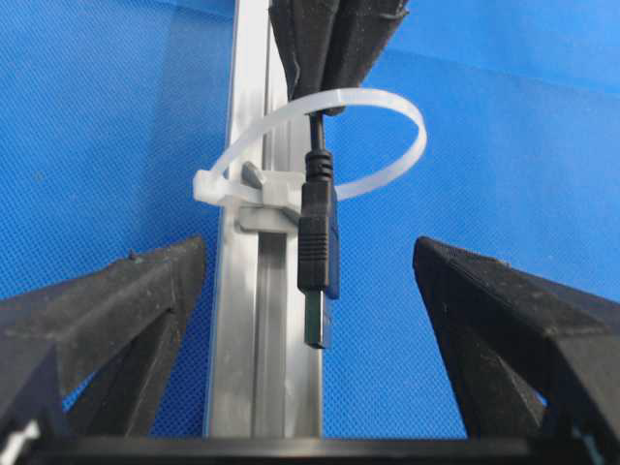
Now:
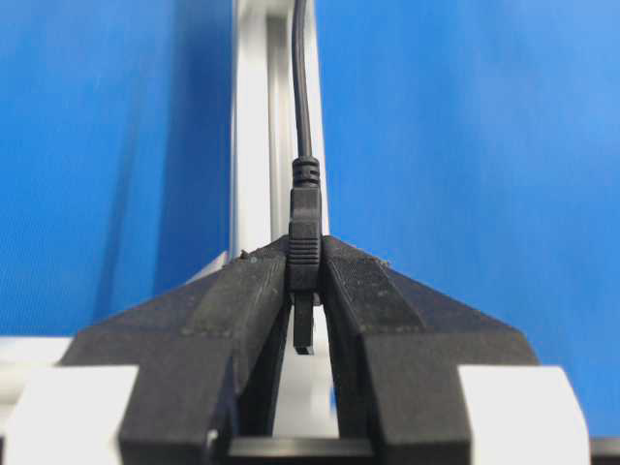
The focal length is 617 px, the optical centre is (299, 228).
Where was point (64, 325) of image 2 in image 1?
out of view
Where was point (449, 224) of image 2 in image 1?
out of view
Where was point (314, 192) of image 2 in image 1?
moved
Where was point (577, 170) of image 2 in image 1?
out of view
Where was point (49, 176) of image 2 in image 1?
out of view
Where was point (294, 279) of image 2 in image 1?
moved
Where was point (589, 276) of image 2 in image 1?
out of view
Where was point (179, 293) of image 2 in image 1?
on the gripper
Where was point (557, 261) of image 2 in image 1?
out of view
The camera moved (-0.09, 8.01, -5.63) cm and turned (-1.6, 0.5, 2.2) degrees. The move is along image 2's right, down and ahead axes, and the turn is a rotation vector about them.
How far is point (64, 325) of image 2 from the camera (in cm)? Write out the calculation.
In image 1: out of view, so can't triangulate
Depth ≈ 19.0 cm
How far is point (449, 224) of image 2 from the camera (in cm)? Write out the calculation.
In image 1: out of view, so can't triangulate
Depth ≈ 23.8 cm
